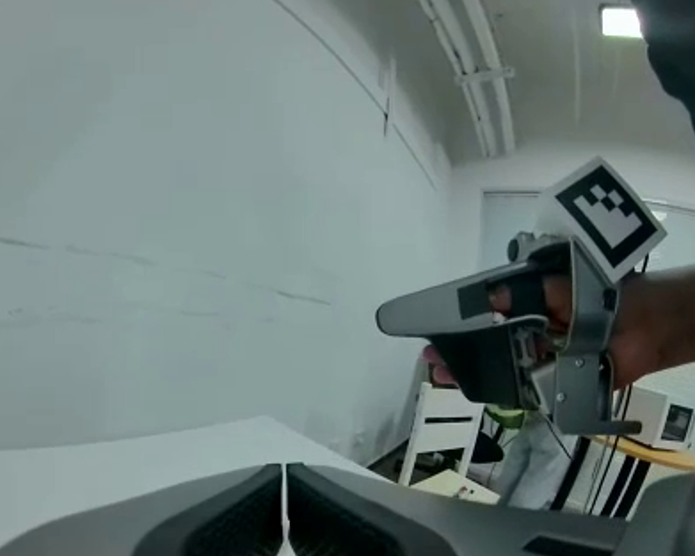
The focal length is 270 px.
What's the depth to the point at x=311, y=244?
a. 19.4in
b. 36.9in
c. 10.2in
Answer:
b.
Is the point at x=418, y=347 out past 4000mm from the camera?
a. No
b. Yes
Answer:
a.
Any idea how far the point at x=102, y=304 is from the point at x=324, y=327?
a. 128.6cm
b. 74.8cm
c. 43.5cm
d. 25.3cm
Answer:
b.
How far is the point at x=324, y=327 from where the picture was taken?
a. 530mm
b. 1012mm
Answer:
b.
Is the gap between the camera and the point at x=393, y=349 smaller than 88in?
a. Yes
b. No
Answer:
a.
